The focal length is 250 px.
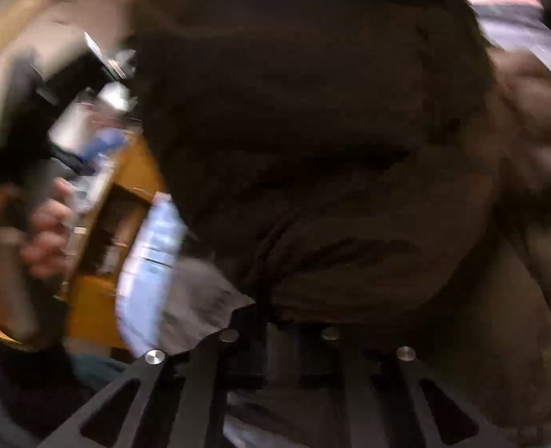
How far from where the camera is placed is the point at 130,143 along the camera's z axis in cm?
115.6

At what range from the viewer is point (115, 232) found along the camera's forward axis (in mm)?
1282

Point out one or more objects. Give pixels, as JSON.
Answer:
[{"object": "desk", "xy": [94, 304]}]

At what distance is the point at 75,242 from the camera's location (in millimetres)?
1026

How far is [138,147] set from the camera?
47.25 inches

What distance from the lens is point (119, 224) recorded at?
1295 millimetres
